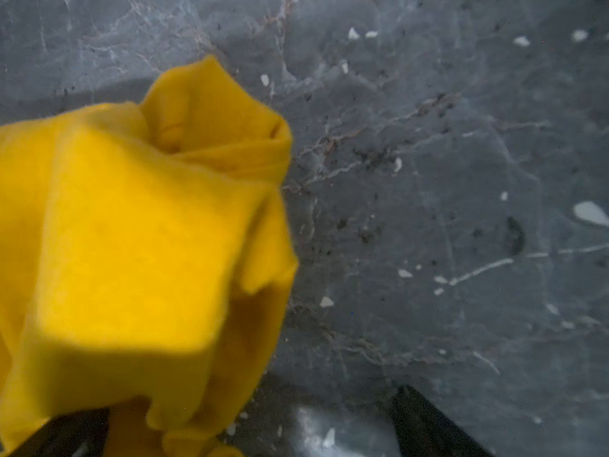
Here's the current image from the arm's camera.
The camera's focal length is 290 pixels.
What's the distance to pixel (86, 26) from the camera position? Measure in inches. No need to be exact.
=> around 4 inches
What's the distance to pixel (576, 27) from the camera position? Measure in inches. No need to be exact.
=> around 4 inches
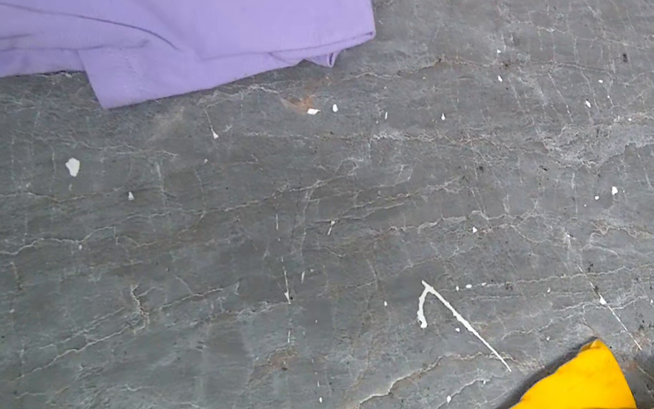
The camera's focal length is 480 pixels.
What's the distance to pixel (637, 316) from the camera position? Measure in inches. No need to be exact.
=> around 10 inches
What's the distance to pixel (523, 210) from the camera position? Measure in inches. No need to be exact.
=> around 12 inches
